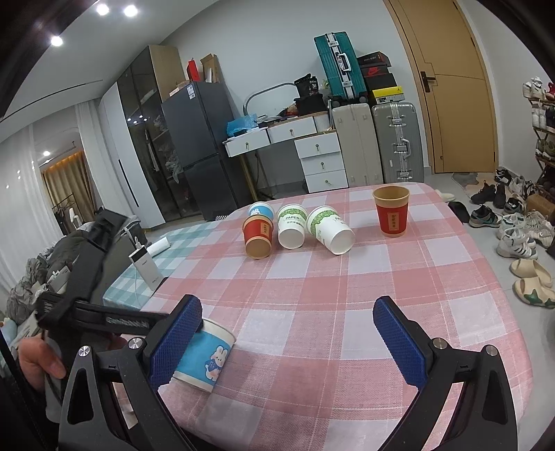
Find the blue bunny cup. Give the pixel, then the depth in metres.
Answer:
(205, 357), 0.205 metres

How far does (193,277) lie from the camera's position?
18.63 inches

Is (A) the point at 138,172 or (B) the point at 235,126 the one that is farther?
(A) the point at 138,172

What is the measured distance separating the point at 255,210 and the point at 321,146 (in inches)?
54.80

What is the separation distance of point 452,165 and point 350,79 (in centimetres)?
158.0

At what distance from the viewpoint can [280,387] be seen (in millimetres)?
200

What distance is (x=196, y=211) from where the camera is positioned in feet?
9.169

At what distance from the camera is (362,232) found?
0.426 m

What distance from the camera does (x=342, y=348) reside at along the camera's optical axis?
22.4 centimetres

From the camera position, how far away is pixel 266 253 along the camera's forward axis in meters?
0.448

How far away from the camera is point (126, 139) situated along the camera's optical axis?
2.457 m

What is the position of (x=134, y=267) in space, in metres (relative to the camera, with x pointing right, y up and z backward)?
(-0.822, -0.156, -0.935)

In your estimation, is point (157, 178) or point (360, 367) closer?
point (360, 367)

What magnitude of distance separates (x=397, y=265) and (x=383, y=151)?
1.557 meters

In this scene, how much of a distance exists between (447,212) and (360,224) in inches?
8.58

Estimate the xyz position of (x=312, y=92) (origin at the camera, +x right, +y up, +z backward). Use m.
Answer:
(0.223, 1.238, -1.485)

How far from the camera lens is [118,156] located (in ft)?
8.917

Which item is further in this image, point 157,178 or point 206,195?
point 157,178
